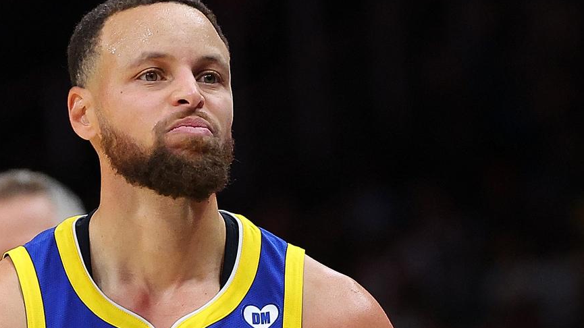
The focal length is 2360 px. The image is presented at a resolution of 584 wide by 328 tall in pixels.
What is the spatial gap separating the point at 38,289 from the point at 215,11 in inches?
459

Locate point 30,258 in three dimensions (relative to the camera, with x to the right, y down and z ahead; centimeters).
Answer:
(-62, 22, 557)

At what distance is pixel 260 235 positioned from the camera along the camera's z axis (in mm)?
5952

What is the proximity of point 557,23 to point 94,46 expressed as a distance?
10487 mm

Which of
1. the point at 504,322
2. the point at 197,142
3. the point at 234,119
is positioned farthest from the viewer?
the point at 234,119

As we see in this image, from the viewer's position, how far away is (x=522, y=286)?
14614mm

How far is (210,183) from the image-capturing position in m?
5.42

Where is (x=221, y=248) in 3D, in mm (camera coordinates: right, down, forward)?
(-173, 208, 5799)

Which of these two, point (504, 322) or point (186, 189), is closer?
point (186, 189)

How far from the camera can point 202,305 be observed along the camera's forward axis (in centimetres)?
552

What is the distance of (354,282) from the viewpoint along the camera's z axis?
582cm

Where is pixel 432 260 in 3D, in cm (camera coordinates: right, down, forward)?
(92, 64, 1548)

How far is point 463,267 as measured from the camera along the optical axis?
15278 mm

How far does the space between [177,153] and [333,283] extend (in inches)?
21.6

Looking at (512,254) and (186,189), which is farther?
(512,254)

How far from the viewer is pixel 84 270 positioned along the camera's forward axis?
5.52 metres

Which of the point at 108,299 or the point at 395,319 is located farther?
the point at 395,319

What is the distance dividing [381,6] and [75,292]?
11.8 meters

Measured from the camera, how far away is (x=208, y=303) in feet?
18.1

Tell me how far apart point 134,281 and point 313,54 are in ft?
37.7

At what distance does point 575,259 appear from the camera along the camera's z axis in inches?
571

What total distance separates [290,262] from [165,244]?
0.33 metres

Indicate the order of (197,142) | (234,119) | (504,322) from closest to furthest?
(197,142) → (504,322) → (234,119)
